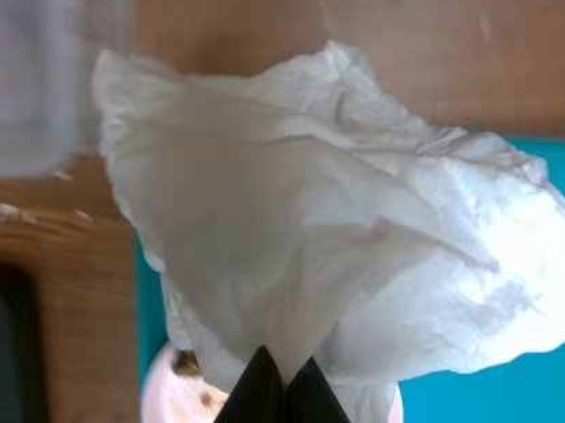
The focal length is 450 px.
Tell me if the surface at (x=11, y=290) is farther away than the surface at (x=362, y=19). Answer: yes
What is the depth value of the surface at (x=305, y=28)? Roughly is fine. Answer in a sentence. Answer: The picture puts the surface at (x=305, y=28) at a depth of 11 inches.
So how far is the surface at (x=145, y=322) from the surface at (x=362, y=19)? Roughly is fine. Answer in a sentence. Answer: Between the surface at (x=145, y=322) and the surface at (x=362, y=19), the distance is 10 inches.
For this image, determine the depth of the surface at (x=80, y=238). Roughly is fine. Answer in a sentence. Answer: The camera sees the surface at (x=80, y=238) at a depth of 12 inches.
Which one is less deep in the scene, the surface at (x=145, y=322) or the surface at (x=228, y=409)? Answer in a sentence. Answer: Between the surface at (x=145, y=322) and the surface at (x=228, y=409), the one that comes first in depth is the surface at (x=228, y=409).
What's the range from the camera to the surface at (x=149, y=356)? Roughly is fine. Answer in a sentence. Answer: The surface at (x=149, y=356) sits 13 inches from the camera.
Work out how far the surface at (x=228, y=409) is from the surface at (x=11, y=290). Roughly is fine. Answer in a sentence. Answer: The segment joining the surface at (x=228, y=409) and the surface at (x=11, y=290) has a length of 12 inches.
